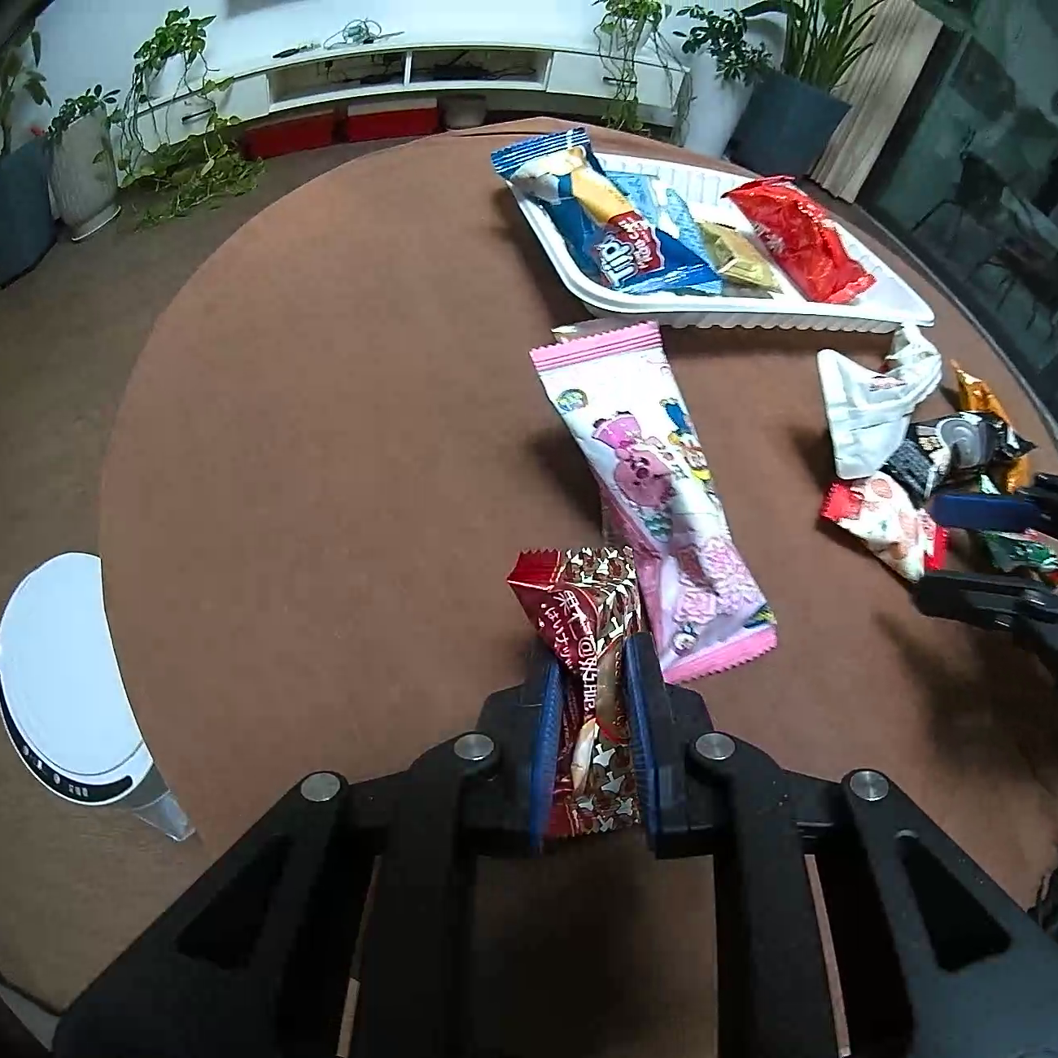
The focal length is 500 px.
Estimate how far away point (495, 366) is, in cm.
22.0
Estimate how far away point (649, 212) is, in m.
0.296
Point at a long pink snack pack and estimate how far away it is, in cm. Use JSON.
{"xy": [660, 505], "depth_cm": 17.0}
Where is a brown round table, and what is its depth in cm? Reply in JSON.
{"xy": [323, 455], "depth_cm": 17.5}
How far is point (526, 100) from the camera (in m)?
1.782
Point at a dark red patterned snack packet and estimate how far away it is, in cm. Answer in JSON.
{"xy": [588, 627], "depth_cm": 10.9}
